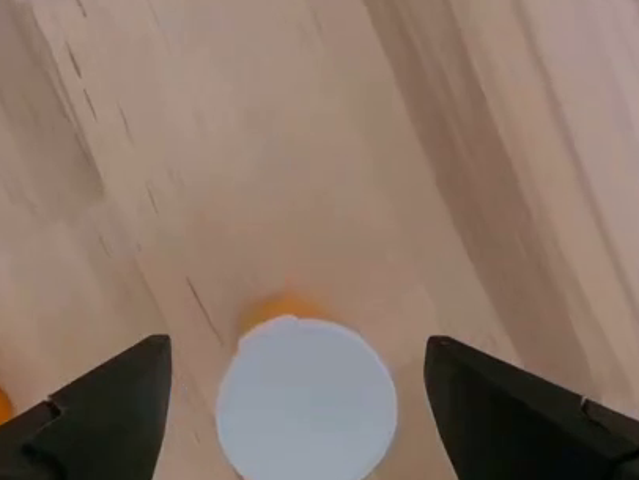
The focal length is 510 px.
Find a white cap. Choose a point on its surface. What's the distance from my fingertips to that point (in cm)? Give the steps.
Where the fingertips would meet: at (305, 353), depth ~ 10.9 cm
White cap: at (307, 397), depth ~ 12.3 cm
Forward = object depth - fingertip depth = 12.3 - 10.9 = 1.4 cm
Right of the fingertips ~ 0.2 cm
Down from the fingertips ~ 1.3 cm
Straight-line distance = sqrt(forward**2 + right**2 + down**2) = sqrt(1.4**2 + 0.2**2 + 1.3**2) = 1.9 cm
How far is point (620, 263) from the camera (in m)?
0.19
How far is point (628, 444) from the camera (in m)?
0.06
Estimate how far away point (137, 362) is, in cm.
9.0
